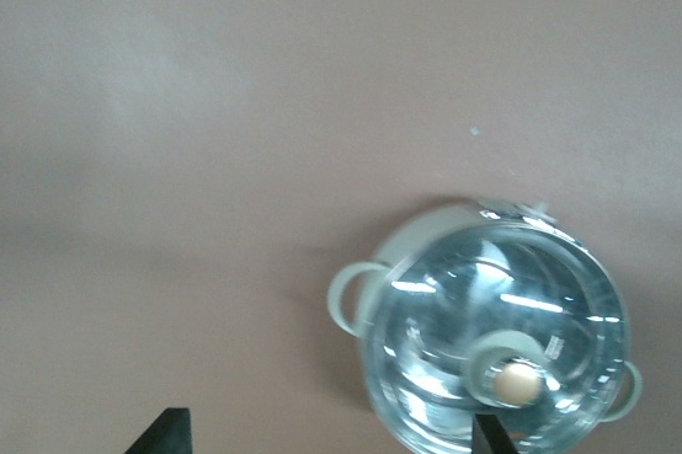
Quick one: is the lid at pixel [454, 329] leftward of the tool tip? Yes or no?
no
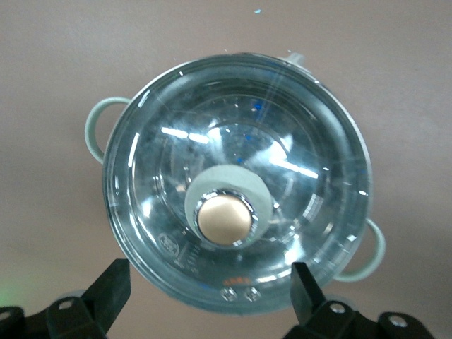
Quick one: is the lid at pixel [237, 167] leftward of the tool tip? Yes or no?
no
